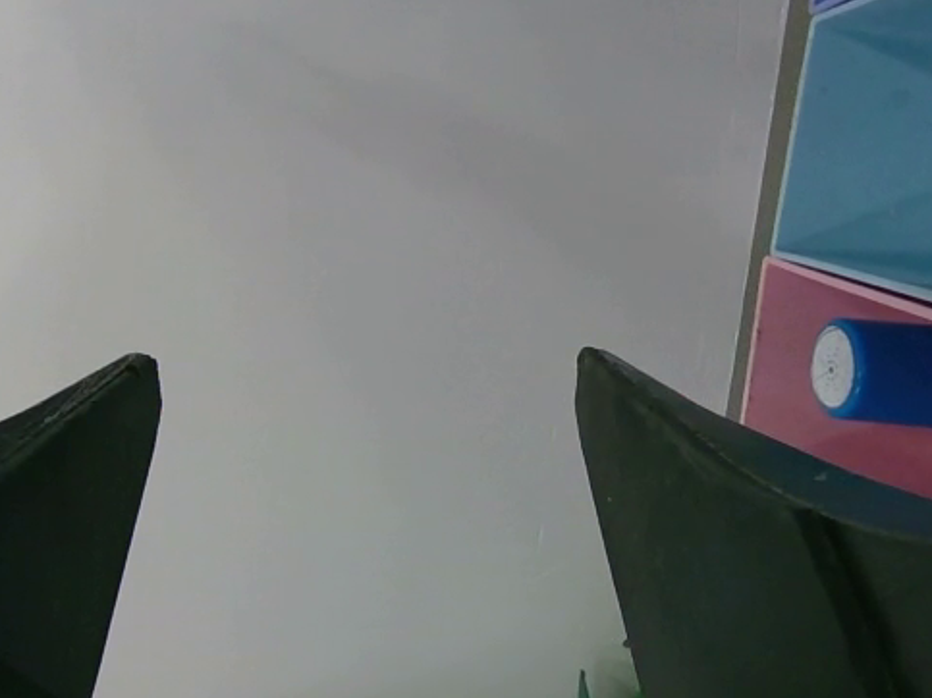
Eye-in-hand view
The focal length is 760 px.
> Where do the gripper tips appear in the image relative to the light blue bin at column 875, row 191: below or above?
below
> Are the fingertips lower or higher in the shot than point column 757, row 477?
higher
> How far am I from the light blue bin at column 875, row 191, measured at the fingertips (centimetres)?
18.4
